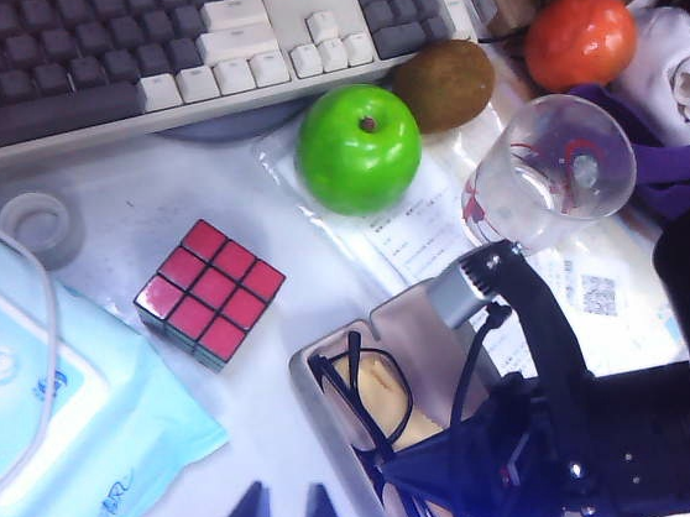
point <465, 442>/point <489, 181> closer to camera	Point <465, 442>
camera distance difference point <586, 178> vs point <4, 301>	3.5 in
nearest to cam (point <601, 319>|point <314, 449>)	Point <314, 449>
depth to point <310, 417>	13.6 in
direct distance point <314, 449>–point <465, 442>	4.7 in
